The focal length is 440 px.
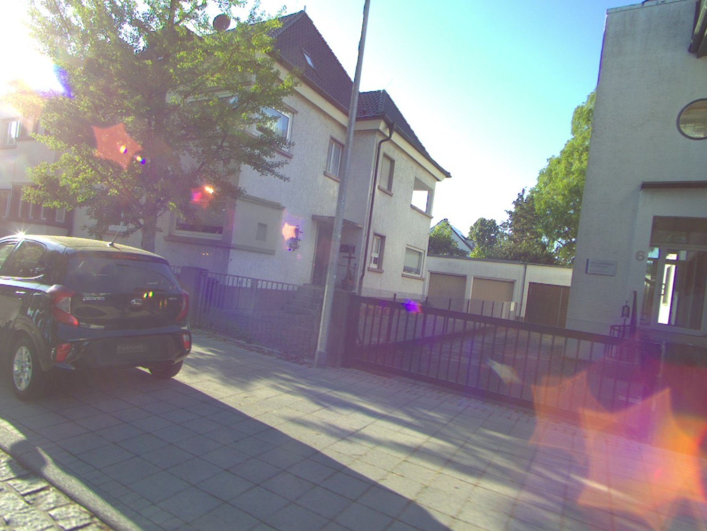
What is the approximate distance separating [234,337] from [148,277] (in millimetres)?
4026

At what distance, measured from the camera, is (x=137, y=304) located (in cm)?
423

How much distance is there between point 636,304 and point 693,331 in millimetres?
2204

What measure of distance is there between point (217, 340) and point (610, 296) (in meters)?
9.81

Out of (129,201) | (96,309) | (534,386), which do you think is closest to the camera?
(96,309)

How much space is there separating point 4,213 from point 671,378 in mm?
21112

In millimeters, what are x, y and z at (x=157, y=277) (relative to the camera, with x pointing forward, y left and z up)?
(4652, 2139, -124)

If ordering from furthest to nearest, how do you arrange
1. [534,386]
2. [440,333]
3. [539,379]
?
[440,333] > [539,379] > [534,386]

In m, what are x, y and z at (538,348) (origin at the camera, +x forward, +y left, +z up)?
(13.74, -5.70, -2.48)

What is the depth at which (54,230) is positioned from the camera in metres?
15.7

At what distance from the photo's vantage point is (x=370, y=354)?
24.9 feet

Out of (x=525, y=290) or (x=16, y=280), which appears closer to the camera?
(x=16, y=280)

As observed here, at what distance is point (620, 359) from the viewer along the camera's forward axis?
9785mm

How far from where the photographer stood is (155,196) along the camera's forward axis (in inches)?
368

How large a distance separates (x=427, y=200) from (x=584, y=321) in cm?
1228

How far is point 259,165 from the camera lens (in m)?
9.80

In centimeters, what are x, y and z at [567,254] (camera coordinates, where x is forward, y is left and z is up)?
(4678, -2222, 110)

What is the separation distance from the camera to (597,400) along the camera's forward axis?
7193 mm

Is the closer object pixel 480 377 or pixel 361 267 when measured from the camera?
pixel 480 377

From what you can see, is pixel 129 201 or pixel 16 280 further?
pixel 129 201

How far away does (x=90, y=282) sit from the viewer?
4.17m

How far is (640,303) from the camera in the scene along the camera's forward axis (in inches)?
435

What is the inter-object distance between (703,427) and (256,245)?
1104 cm
